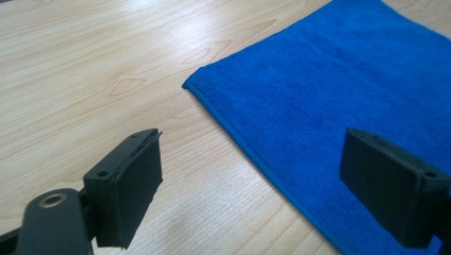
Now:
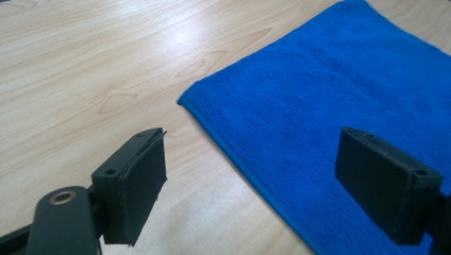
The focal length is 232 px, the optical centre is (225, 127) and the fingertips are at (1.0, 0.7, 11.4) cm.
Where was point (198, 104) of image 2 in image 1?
[202, 86]
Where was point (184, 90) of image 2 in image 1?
[189, 75]
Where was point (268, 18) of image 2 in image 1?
[273, 10]
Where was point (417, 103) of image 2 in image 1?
[421, 90]
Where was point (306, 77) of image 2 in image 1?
[309, 64]
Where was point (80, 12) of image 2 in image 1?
[94, 6]
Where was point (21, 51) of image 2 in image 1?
[40, 41]
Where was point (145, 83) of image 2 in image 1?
[153, 69]
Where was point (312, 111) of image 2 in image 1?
[314, 95]
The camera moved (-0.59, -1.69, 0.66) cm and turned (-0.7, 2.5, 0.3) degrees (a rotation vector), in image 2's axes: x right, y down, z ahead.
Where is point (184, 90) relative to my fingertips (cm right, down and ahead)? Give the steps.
In image 1: (189, 75)
Lens distortion: small
Without the rotation = (189, 75) rotated by (0.7, -2.5, -0.3) degrees = (178, 72)
Shift in y = 72 - 90 = -18 px
Pixels from centre = 72 - 127 = -55 px
Depth = (focal length * move down - pixels from centre * move ahead) / shift = (232 * (-1.69) - (-55) * 0.66) / (-18) = (-392.08 - (-36.3)) / (-18) = -355.78 / (-18) = 19.8 cm
Right of the camera = (x - centre x) * depth / focal length = (184 - 225) * 19.8 / 232 = -3.5 cm
Down from the camera = (y - centre y) * depth / focal length = (90 - 127) * 19.8 / 232 = -3.2 cm
From the fingertips = (right, down, depth) - fingertips = (-3.5, -3.2, 19.8) - (1.0, 0.7, 11.4) = (-4.5, -3.9, 8.4) cm
Would the fingertips close on that exact spot? no
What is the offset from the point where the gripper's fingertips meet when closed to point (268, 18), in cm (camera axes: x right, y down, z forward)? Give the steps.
In image 1: (273, 10)
Lens distortion: small
Without the rotation = (273, 10) rotated by (0.7, -2.5, -0.3) degrees = (262, 7)
Shift in y = 7 - 18 = -11 px
Pixels from centre = 7 - 127 = -120 px
Depth = (focal length * move down - pixels from centre * move ahead) / shift = (232 * (-1.69) - (-120) * 0.66) / (-11) = (-392.08 - (-79.2)) / (-11) = -312.88 / (-11) = 28.4 cm
Right of the camera = (x - centre x) * depth / focal length = (268 - 225) * 28.4 / 232 = 5.3 cm
Down from the camera = (y - centre y) * depth / focal length = (18 - 127) * 28.4 / 232 = -13.3 cm
From the fingertips = (right, down, depth) - fingertips = (5.3, -13.3, 28.4) - (1.0, 0.7, 11.4) = (4.3, -14.0, 17.0) cm
Would the fingertips close on that exact spot? no
